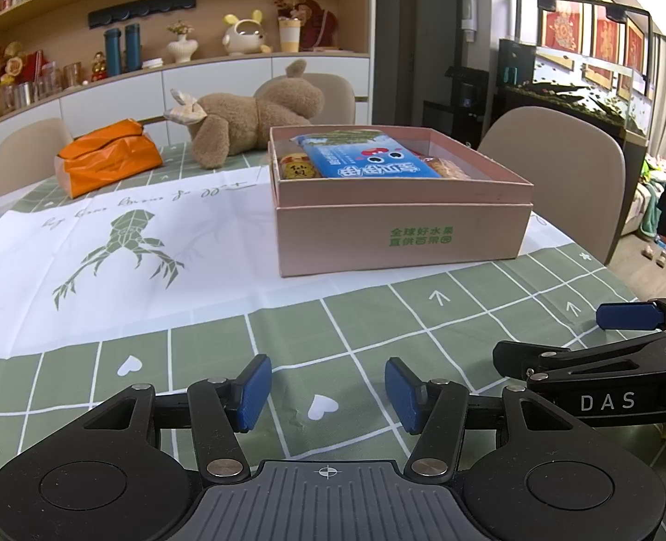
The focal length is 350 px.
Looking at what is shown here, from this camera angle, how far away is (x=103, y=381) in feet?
0.496

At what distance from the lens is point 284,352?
0.587ft

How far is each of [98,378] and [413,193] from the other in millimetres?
221

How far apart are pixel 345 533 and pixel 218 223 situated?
0.295 m

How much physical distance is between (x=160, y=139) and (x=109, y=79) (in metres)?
0.332

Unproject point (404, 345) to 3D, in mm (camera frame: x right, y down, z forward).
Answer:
(39, 41, 186)

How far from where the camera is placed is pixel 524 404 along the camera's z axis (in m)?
0.082

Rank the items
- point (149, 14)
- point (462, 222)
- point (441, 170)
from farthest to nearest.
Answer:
1. point (149, 14)
2. point (441, 170)
3. point (462, 222)

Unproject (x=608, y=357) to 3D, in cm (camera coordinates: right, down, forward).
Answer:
(10.4, 3.1, 9.7)

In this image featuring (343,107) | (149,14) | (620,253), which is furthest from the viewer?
(620,253)

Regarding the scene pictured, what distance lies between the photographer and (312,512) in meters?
0.048

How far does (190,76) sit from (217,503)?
1.353 meters

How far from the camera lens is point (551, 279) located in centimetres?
24.6

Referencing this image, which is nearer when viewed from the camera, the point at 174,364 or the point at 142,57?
the point at 174,364

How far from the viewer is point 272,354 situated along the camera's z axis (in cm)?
17.8

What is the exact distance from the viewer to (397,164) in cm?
26.0

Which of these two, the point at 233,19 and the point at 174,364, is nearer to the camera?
the point at 174,364

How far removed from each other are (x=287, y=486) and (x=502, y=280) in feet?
0.773

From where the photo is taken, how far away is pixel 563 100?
148.2 centimetres

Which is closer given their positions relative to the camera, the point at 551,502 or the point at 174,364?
the point at 551,502

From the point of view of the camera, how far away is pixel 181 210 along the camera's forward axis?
1.087 ft

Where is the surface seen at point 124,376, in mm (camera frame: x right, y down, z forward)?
(-112, 56, 156)

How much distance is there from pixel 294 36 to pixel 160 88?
567 mm
